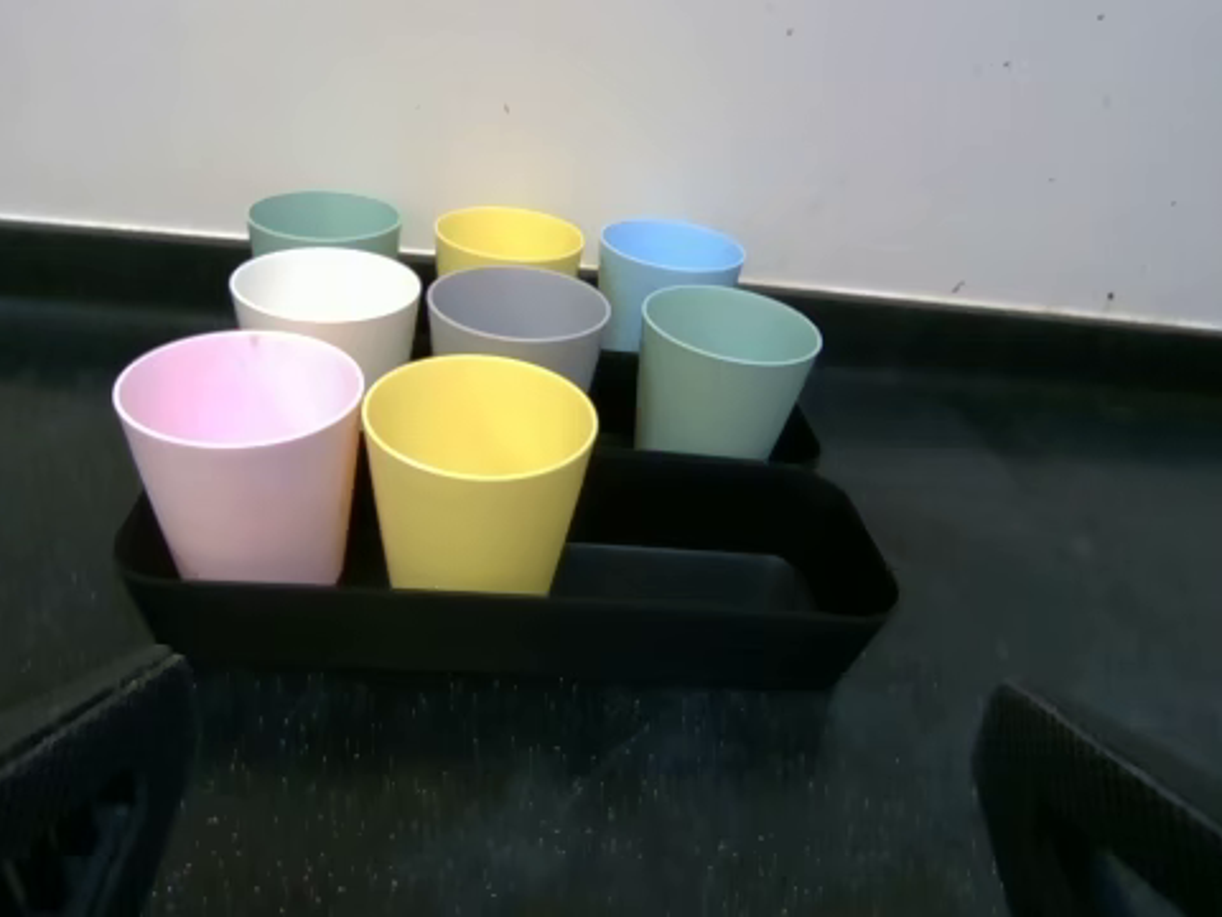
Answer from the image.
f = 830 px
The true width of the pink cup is 6.8 centimeters.
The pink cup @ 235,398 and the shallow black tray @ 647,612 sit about 16.8 centimeters from each other.
